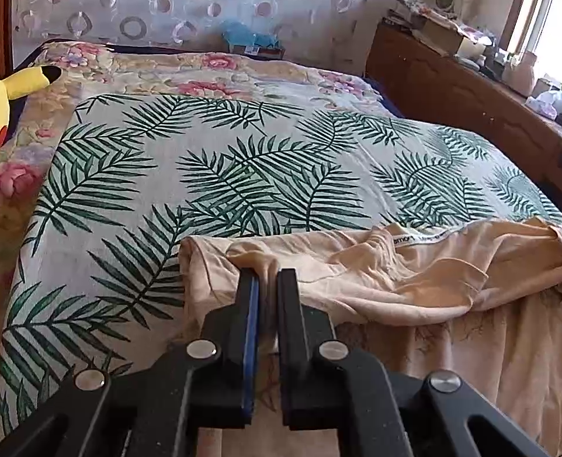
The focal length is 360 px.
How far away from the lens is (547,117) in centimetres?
127.4

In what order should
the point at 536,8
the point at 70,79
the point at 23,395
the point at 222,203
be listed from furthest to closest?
1. the point at 536,8
2. the point at 70,79
3. the point at 222,203
4. the point at 23,395

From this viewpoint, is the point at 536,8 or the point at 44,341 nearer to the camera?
the point at 44,341

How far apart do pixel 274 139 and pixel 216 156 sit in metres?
0.079

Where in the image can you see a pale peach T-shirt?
(424,280)

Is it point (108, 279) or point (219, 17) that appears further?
point (219, 17)

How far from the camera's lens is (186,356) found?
71mm

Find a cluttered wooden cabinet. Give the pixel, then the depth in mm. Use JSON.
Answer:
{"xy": [482, 81], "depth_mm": 1455}

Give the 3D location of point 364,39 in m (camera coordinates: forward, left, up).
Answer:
(2.124, -0.568, 1.243)

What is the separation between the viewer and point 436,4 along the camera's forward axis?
2.040 m

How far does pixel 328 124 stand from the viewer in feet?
1.454

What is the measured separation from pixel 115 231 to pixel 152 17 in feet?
6.400

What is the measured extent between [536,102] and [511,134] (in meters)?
0.200

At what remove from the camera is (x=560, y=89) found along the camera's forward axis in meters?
1.289

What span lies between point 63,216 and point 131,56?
122.0 centimetres

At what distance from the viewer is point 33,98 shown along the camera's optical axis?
2.428ft

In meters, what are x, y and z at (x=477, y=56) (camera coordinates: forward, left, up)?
(1.631, -1.114, 0.928)

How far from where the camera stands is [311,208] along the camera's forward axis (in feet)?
1.006

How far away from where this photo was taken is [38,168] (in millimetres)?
557

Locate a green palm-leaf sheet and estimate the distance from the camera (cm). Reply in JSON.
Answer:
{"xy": [231, 163], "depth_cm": 32.9}
